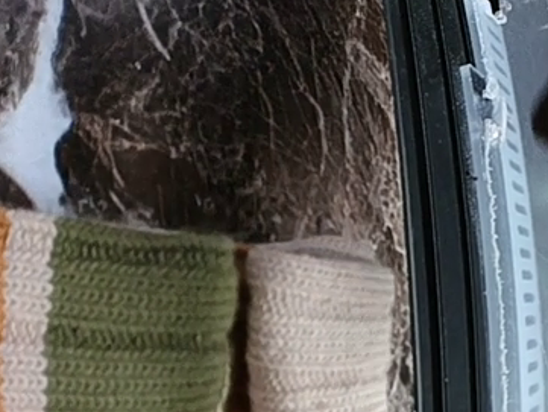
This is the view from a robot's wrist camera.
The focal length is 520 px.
Q1. I want to know how far the spot at (515, 172) is from the camera. [inches]
A1. The camera's distance to the spot at (515, 172) comes out to 9.4 inches.

Q2. How much deeper does the spot at (498, 275) sit in the image than the spot at (430, 374) (inches)?
A2. The depth of the spot at (498, 275) exceeds that of the spot at (430, 374) by 1.6 inches.

Q3. Give me the direct distance from the spot at (245, 81) to the black edge rail at (436, 283). [inches]
A3. The segment joining the spot at (245, 81) and the black edge rail at (436, 283) has a length of 3.7 inches.

Q4. From where the camera stands, is the black edge rail at (436, 283) or the spot at (485, 202) closer?
A4. When the black edge rail at (436, 283) and the spot at (485, 202) are compared by distance to the camera, the closer is the black edge rail at (436, 283).

Q5. depth of the spot at (328, 364)
[inches]
A5. From the viewpoint of this photo, the spot at (328, 364) is 3.2 inches away.

Q6. What's the camera depth reading for the spot at (201, 28) (inches)?
A6. In camera coordinates, the spot at (201, 28) has a depth of 4.3 inches.

Q7. Determine the distance from the spot at (328, 364) to the spot at (485, 202). [inches]
A7. Straight-line distance, the spot at (328, 364) to the spot at (485, 202): 5.7 inches.

